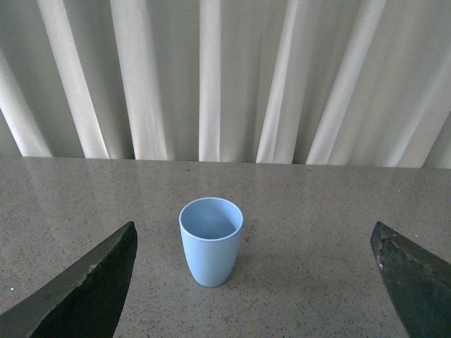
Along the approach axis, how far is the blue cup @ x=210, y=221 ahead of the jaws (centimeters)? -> 22.7 centimeters.
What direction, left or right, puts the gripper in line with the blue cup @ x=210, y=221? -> Left.
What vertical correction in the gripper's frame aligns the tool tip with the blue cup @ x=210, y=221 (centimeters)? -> 18.3 centimeters down.
